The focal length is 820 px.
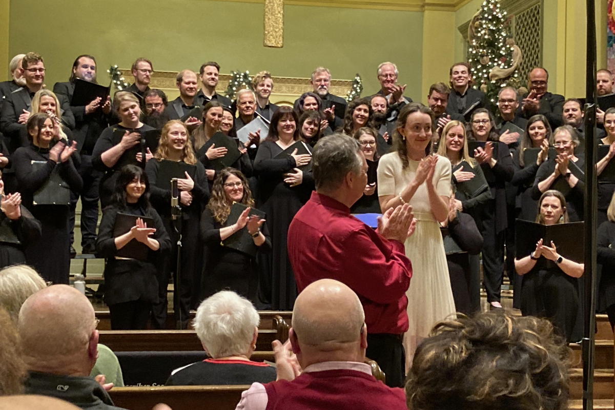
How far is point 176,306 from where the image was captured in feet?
19.2

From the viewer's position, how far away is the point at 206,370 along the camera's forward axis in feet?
9.41

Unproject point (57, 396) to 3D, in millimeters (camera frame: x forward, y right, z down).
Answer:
(1913, -581, 446)

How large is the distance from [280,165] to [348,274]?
3369mm

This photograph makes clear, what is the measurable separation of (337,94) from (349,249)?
11565 millimetres

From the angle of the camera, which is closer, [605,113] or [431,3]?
[605,113]

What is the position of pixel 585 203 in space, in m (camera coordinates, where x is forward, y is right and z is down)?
(2.37, 0.80, 0.00)

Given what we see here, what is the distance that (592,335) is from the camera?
2.33 metres

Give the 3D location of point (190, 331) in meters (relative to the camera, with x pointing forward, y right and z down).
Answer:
(4.03, -0.57, 0.62)

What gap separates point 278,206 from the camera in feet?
20.5

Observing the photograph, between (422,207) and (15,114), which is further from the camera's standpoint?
(15,114)

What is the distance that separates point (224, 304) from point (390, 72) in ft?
16.6

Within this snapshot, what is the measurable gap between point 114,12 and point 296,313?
12551 mm

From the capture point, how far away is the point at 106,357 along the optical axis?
9.50 feet

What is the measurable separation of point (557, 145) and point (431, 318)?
333 centimetres

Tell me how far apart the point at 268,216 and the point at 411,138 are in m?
2.85

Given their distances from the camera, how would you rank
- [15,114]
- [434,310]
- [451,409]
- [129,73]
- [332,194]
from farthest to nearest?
[129,73] → [15,114] → [434,310] → [332,194] → [451,409]

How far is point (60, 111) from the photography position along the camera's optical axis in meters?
6.30

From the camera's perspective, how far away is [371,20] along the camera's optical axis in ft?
48.0

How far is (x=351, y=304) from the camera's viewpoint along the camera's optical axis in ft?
6.67

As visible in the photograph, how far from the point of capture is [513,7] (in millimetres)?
12836

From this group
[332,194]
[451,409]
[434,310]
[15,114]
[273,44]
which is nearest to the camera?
[451,409]

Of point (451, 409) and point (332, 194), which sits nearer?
point (451, 409)
